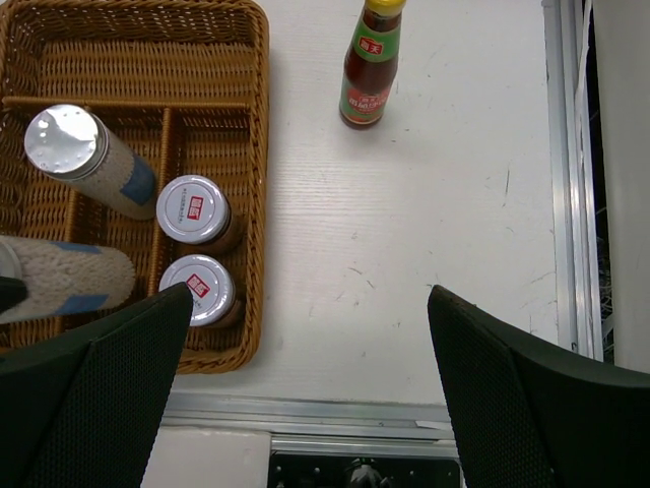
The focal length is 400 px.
Tell me which is closer to the gripper: the wicker tray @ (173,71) or the silver-lidded jar @ (71,144).
The silver-lidded jar.
